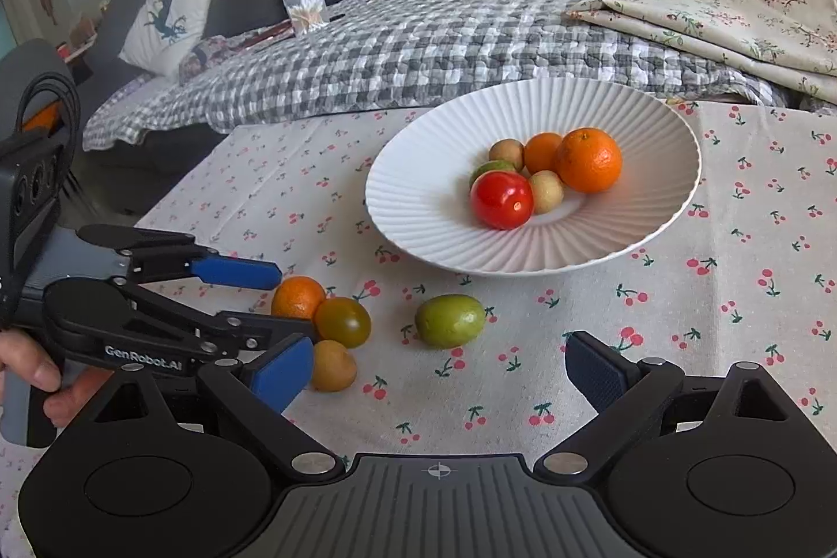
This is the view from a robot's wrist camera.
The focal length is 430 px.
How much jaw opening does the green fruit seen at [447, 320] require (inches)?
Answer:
Approximately 1.4 inches.
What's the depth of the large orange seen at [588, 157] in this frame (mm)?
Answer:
239 millimetres from the camera.
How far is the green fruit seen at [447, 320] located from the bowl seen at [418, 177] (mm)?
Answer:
I get 124 millimetres.
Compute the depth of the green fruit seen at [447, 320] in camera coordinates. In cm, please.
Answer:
About 20.7 centimetres.
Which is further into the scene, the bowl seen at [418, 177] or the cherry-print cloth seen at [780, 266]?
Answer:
That would be the bowl.
